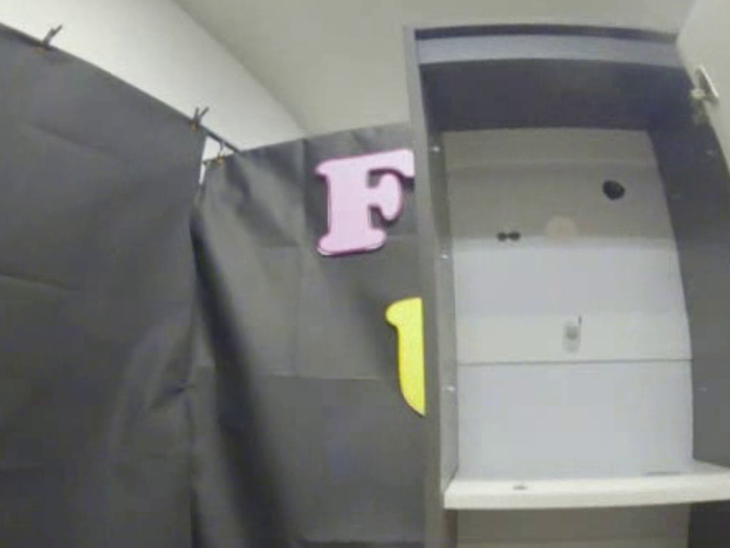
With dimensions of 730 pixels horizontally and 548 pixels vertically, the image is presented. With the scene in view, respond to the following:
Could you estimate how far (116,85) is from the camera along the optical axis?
1.30 m

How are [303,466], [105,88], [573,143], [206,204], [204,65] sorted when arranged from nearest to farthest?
[573,143]
[303,466]
[105,88]
[206,204]
[204,65]

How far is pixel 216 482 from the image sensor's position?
1.10m

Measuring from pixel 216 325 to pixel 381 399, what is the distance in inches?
18.79

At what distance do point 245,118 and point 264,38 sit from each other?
1.897 feet

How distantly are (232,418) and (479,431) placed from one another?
2.172 feet

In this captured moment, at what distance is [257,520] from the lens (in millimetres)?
1058

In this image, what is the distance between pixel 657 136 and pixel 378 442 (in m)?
0.90

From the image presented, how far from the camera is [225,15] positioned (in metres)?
2.52

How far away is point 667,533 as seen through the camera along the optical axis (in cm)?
60.4

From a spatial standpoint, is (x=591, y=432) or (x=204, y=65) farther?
(x=204, y=65)

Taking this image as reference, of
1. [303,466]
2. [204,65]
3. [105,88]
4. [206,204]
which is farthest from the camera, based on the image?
[204,65]

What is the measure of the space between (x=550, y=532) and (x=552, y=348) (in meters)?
0.32

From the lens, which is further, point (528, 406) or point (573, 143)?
point (573, 143)

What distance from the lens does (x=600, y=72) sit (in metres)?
0.68

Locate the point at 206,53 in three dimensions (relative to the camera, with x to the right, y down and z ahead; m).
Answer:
(-0.803, -1.385, 2.528)

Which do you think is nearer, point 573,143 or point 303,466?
point 573,143

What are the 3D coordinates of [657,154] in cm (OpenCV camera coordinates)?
(51.2, -27.3, 82.9)

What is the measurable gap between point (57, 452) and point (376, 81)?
118.17 inches

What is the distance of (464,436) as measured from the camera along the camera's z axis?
757 millimetres

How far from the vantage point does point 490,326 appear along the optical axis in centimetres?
80.7

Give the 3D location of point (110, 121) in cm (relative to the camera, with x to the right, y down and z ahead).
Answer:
(-65.4, -49.9, 124.9)

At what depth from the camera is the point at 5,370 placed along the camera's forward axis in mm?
797
